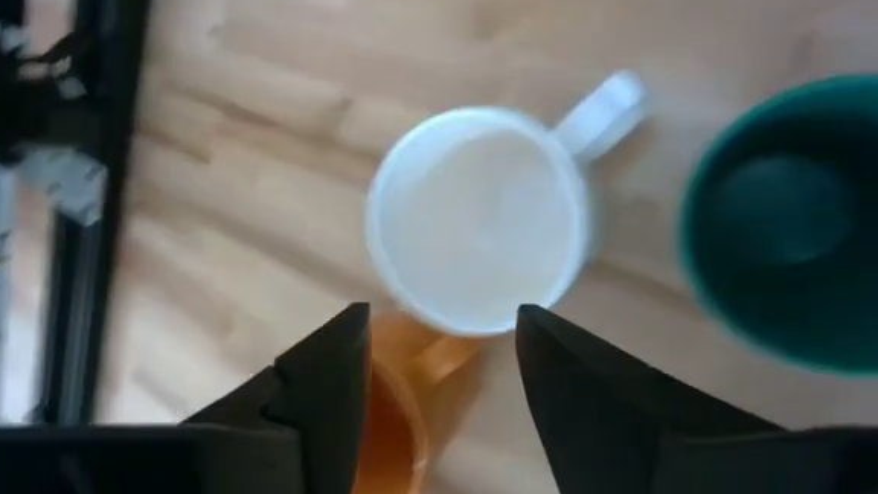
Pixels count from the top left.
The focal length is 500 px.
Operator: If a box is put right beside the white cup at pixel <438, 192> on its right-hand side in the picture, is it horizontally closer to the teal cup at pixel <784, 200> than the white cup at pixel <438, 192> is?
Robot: Yes
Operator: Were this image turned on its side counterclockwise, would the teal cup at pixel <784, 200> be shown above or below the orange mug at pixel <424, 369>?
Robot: Above
